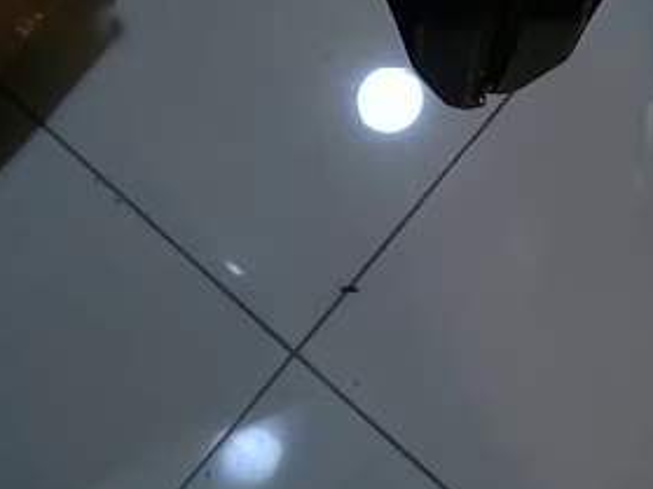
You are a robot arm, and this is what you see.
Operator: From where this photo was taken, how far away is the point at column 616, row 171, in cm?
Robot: Roughly 61 cm.
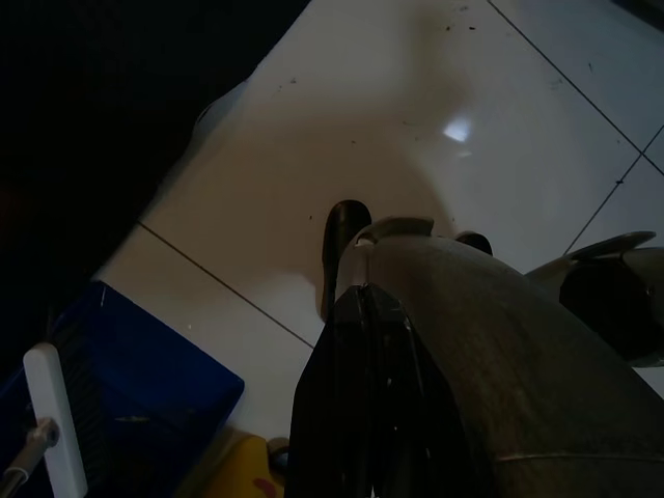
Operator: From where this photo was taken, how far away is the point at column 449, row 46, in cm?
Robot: Roughly 59 cm.
